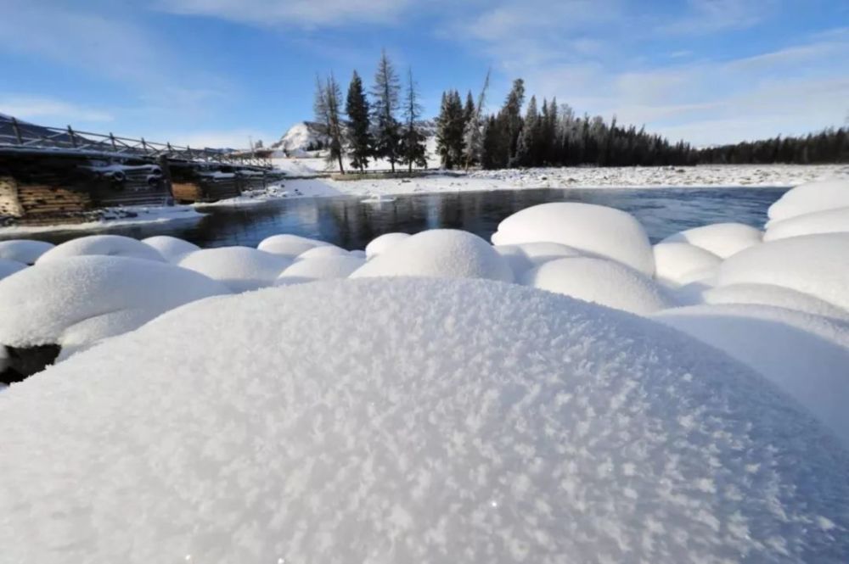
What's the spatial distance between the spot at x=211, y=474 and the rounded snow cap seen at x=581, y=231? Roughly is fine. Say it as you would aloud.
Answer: Two hundred eighty-eight centimetres.
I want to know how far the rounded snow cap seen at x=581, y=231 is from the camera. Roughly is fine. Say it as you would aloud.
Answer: Three hundred fifty-one centimetres.
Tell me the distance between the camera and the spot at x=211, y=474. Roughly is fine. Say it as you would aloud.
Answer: One hundred seventy-two centimetres.
